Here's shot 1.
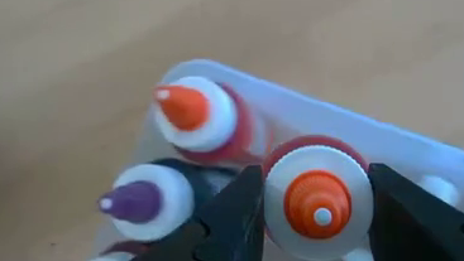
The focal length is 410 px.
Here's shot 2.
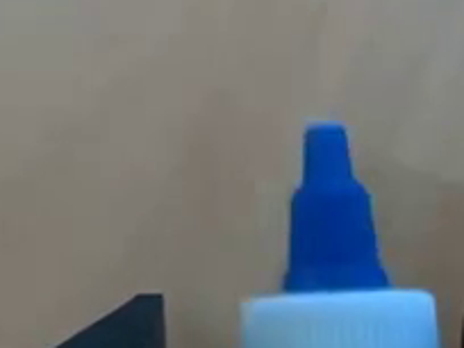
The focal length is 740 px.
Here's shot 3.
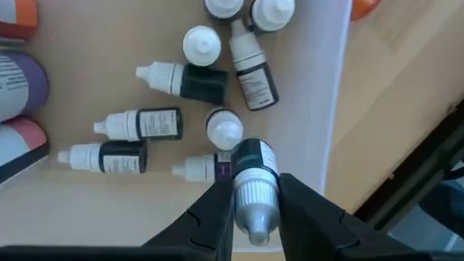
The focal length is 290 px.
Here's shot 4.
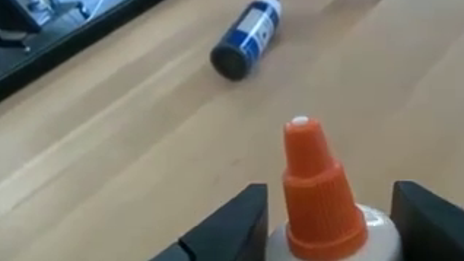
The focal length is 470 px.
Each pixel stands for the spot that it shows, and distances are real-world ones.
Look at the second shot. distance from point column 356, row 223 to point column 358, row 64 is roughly 3.1 cm
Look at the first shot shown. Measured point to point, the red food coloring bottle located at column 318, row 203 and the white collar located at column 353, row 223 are 1.0 cm apart.
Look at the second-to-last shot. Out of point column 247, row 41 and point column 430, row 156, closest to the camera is point column 247, row 41.
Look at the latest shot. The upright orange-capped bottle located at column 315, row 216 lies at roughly 8.6 cm from the camera.
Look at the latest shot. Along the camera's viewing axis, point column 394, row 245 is 8.8 cm out.
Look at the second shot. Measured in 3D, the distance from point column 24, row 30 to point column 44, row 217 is 3.4 cm.
